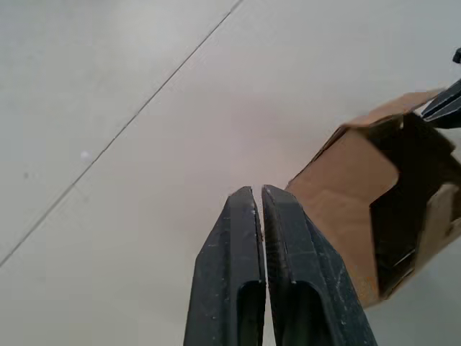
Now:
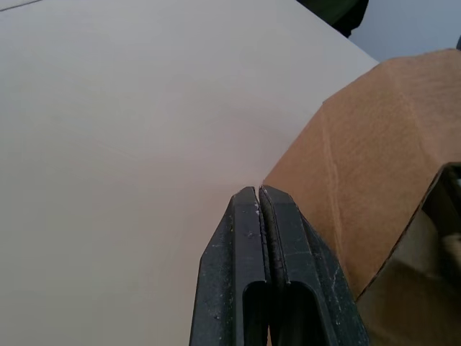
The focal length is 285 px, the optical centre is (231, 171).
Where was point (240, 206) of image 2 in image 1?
on the gripper
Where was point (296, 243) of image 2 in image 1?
on the gripper
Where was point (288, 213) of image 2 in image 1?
on the gripper
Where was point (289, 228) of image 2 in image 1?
on the gripper
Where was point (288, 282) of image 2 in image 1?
on the gripper
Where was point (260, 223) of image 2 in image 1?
on the gripper
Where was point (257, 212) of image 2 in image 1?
on the gripper
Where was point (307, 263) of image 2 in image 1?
on the gripper
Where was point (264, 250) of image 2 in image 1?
on the gripper
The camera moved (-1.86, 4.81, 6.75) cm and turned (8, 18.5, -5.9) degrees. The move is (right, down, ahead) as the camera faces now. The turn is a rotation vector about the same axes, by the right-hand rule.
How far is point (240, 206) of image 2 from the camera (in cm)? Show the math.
Same point in image 1: it moves with the camera, so can't triangulate
Depth ≈ 7.5 cm
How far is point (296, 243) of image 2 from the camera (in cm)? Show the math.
Same point in image 1: it moves with the camera, so can't triangulate
Depth ≈ 6.5 cm
